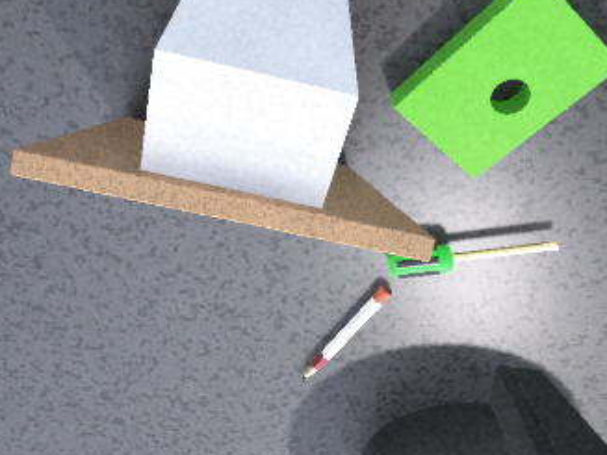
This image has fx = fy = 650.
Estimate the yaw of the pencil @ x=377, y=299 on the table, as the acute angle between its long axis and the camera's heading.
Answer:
~30 deg
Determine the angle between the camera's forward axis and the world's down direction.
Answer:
~38 deg
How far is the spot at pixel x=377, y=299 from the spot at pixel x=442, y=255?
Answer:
~2.7 in
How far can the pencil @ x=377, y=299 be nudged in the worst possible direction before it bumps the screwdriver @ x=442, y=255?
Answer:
~0.8 in
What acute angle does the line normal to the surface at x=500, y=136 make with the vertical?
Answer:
~0 deg
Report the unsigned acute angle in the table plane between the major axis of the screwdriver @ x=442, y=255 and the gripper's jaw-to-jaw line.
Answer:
~12 deg
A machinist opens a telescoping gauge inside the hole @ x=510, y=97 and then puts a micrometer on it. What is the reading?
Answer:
~0.9 in
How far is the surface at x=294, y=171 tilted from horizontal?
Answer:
~0 deg
